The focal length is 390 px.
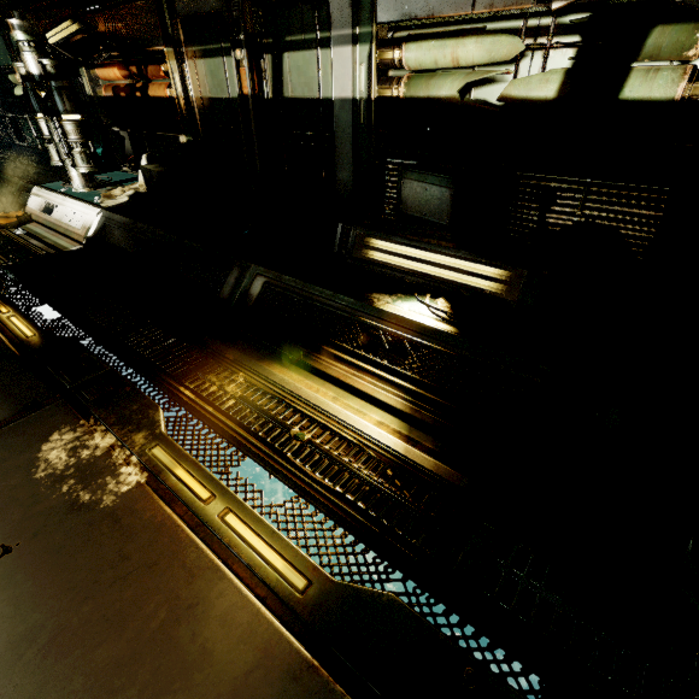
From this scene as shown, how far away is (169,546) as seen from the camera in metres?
2.04

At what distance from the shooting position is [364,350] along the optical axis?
6325mm

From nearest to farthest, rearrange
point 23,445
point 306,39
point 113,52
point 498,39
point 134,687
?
point 134,687, point 23,445, point 498,39, point 306,39, point 113,52

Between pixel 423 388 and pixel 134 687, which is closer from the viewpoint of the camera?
pixel 134 687

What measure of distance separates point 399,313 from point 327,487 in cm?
150

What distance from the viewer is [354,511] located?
7.06 feet

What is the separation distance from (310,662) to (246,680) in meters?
0.26

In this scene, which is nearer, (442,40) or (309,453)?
(309,453)

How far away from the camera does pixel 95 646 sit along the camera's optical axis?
5.52 ft

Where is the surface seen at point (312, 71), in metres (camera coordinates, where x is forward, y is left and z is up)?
(4.64, 0.44, 3.38)

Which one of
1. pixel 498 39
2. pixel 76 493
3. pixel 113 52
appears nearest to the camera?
pixel 76 493

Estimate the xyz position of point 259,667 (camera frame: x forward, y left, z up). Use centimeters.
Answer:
(162, 37, -132)

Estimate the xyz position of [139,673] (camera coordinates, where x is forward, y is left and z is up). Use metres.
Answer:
(1.61, 0.87, -1.33)

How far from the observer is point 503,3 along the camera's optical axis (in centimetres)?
323

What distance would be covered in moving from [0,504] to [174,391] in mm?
1160

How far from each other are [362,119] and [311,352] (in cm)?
297

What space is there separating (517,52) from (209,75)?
4570mm

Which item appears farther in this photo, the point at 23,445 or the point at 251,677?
the point at 23,445

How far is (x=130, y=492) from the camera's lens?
2.31m

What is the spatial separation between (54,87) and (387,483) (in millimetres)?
7458

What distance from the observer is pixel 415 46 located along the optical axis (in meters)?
3.78

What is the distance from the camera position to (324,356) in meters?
3.35

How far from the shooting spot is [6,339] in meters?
3.72
